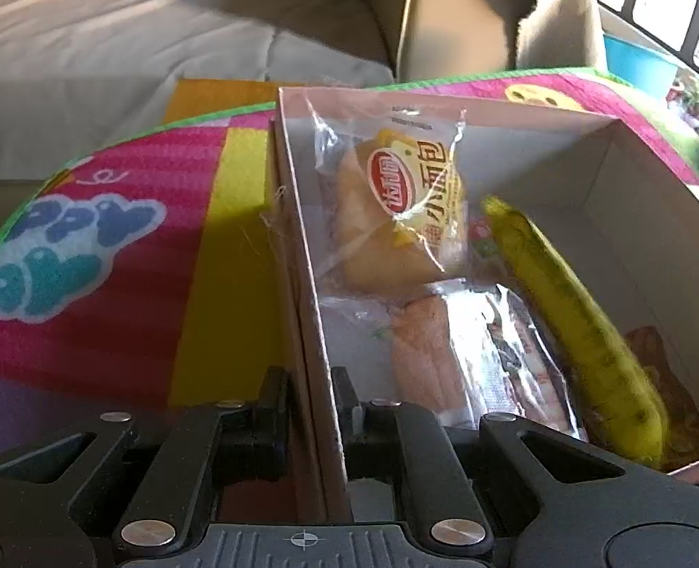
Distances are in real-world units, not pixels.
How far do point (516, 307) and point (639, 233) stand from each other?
9.7cm

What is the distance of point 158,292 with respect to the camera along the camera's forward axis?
0.209 m

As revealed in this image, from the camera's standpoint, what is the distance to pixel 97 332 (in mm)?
189

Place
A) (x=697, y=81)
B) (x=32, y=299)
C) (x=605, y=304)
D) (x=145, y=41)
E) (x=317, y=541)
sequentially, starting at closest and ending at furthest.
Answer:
(x=317, y=541) → (x=32, y=299) → (x=605, y=304) → (x=145, y=41) → (x=697, y=81)

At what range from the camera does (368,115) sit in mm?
218

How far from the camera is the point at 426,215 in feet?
0.649

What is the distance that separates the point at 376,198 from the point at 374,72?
1.646 feet

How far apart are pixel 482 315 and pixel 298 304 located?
0.075 m

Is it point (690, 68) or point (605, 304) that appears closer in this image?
point (605, 304)

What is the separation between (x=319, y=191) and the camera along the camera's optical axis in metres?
0.208

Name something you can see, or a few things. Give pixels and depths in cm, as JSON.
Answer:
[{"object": "yellow snack stick", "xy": [575, 324], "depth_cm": 18.3}, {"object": "pink cardboard box", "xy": [674, 240], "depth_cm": 21.1}, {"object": "bright foam mat", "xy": [76, 310], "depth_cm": 19.3}, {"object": "wrapped bun", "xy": [407, 211], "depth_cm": 19.6}]

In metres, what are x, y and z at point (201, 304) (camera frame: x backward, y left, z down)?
(-0.209, 0.060, 0.009)

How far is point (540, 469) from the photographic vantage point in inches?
2.93

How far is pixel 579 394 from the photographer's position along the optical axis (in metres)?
0.176

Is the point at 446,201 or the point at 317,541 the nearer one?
the point at 317,541

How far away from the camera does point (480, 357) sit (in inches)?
6.68

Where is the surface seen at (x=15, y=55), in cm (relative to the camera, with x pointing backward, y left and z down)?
(-57.2, 46.1, -31.6)

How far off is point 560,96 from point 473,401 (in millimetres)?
392
